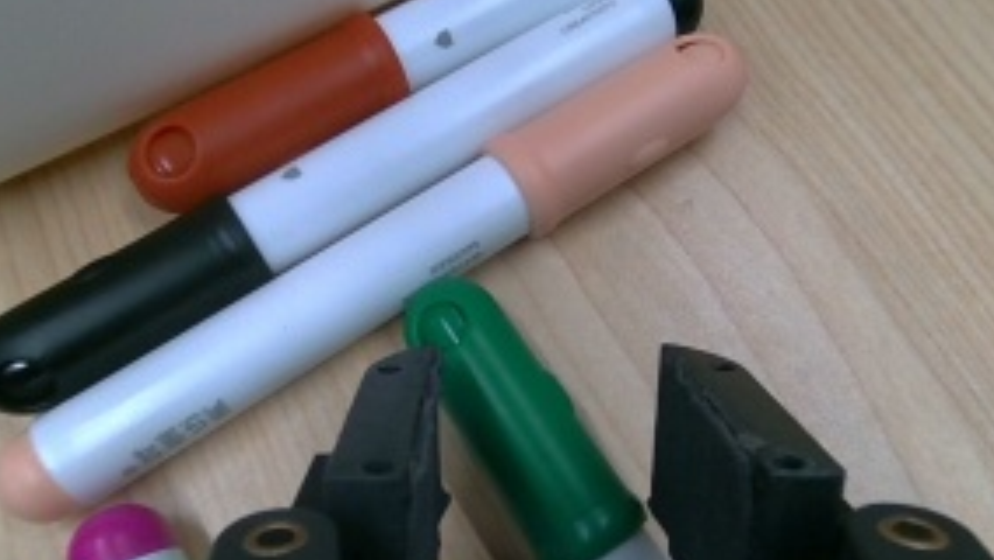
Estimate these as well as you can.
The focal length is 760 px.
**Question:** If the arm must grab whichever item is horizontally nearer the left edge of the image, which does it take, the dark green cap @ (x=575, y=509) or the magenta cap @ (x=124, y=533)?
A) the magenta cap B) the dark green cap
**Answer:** A)

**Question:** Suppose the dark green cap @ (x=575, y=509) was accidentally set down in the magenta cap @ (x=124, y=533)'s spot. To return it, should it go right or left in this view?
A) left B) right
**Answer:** B)

